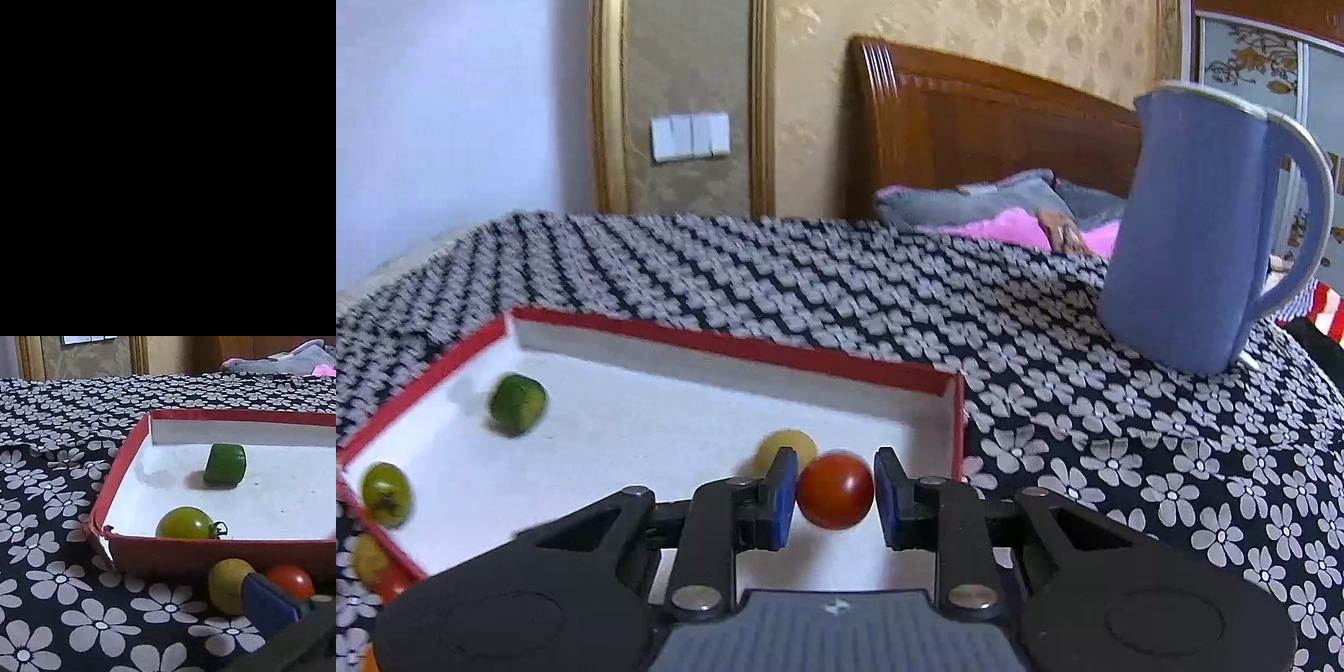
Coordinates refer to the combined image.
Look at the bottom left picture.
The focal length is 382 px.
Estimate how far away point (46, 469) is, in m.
0.348
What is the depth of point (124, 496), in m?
0.265
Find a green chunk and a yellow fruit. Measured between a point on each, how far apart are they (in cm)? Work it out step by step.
Green chunk: pixel (224, 462), depth ≈ 27.8 cm
Yellow fruit: pixel (226, 584), depth ≈ 17.1 cm
Difference in the image plane ≈ 7.0 cm
Depth difference = 27.8 − 17.1 = 10.7 cm
Total distance = √(difference in the image plane² + depth difference²) = √(7.0² + 10.7²) = 12.8 cm
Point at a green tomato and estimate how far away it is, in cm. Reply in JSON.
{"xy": [187, 523], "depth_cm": 20.1}
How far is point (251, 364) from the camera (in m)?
1.183
